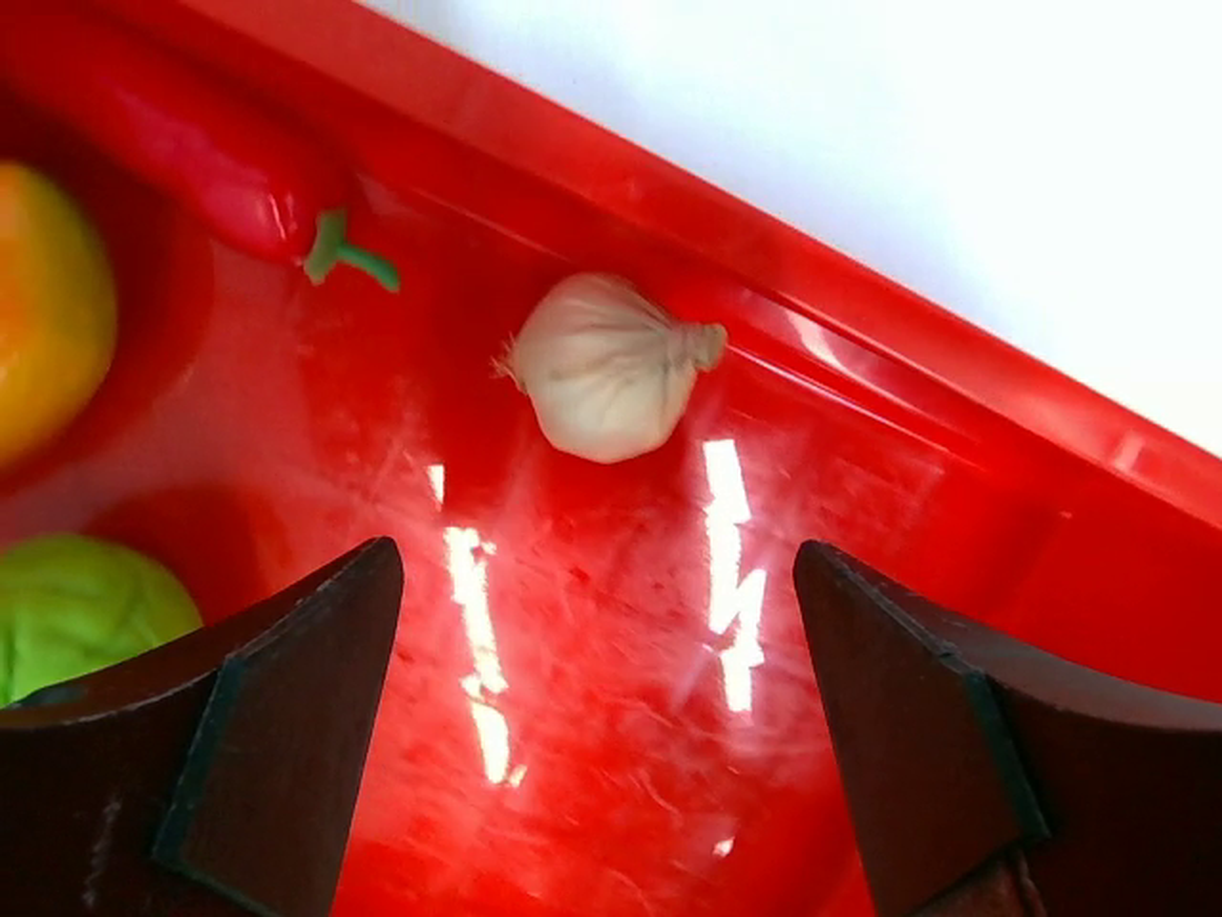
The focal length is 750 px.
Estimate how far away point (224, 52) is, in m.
0.153
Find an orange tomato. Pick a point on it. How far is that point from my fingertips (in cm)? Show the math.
Where the fingertips would meet: pixel (604, 562), depth ~ 14.9 cm
Orange tomato: pixel (58, 285), depth ~ 16.6 cm
Forward = object depth - fingertip depth = 16.6 - 14.9 = 1.7 cm
Right of the fingertips ~ -12.3 cm
Down from the fingertips ~ -6.0 cm
Distance = sqrt(forward**2 + right**2 + down**2) = sqrt(1.7**2 + (-12.3)**2 + (-6.0)**2) = 13.8 cm
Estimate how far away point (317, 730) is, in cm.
10.7
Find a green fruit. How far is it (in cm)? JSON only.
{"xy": [86, 602], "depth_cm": 16.9}
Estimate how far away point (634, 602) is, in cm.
22.9
